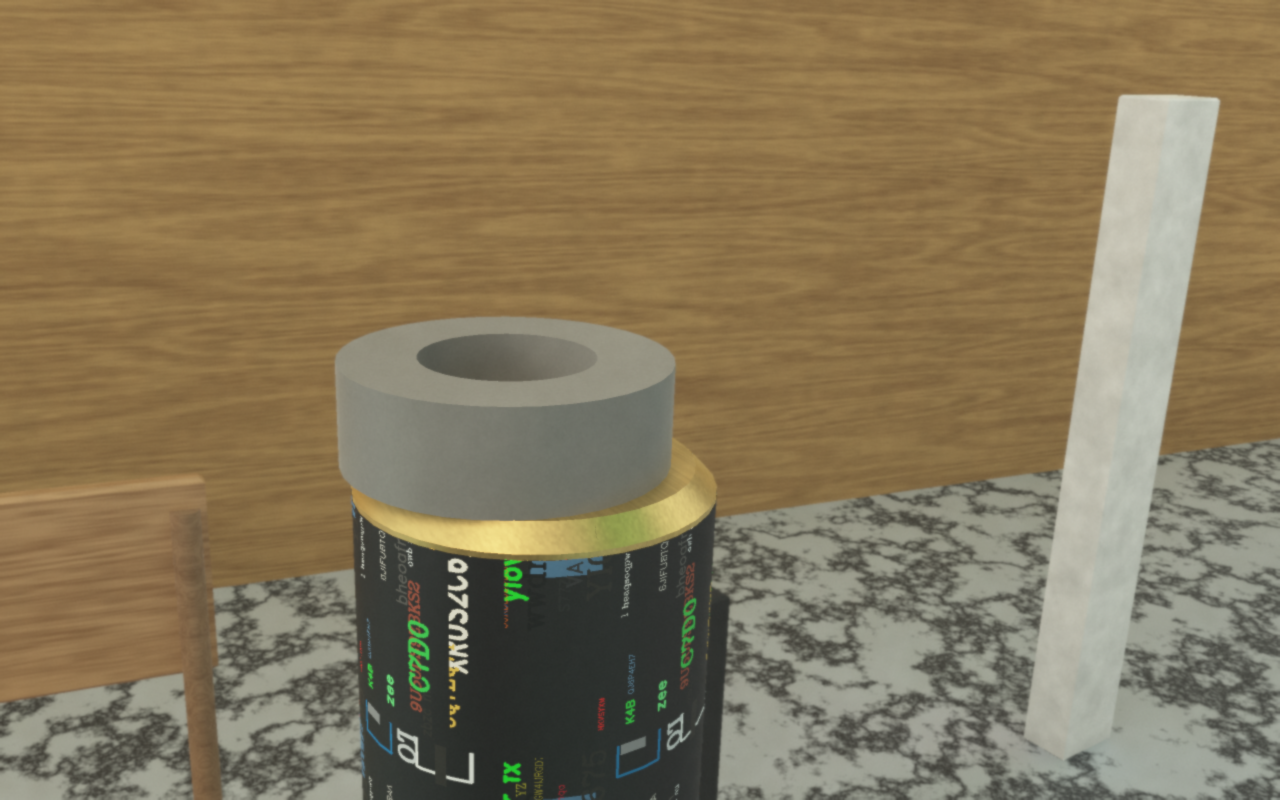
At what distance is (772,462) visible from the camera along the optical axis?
3330mm

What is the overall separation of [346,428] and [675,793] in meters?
0.09

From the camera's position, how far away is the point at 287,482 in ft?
9.17

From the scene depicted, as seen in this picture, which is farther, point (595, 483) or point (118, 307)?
point (118, 307)

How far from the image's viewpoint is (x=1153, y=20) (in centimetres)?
342.1

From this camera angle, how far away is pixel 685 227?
9.899 ft

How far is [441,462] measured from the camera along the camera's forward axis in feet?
0.63

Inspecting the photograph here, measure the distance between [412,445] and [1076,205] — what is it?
3600 millimetres

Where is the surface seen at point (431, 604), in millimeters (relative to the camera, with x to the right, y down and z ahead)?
(-34, 33, 197)

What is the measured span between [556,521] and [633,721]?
0.04m

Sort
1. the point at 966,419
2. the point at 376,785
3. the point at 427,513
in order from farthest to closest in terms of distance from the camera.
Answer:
the point at 966,419 > the point at 376,785 > the point at 427,513

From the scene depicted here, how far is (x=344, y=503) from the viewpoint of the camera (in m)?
2.87

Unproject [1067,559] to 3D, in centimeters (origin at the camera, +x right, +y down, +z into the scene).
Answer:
(76.7, 28.6, 217.7)

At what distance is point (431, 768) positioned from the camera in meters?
0.21

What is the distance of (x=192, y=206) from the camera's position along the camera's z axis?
8.338 feet

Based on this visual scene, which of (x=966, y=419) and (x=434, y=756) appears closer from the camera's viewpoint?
(x=434, y=756)

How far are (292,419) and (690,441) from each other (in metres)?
1.03

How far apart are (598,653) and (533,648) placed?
0.036 ft

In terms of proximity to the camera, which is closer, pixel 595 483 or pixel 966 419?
pixel 595 483

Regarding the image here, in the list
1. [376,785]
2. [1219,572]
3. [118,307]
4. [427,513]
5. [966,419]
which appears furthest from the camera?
[966,419]

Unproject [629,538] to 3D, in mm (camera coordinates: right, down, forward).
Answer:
(-2, 22, 196)

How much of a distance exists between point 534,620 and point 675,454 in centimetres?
4.7

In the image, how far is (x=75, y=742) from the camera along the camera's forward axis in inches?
86.46
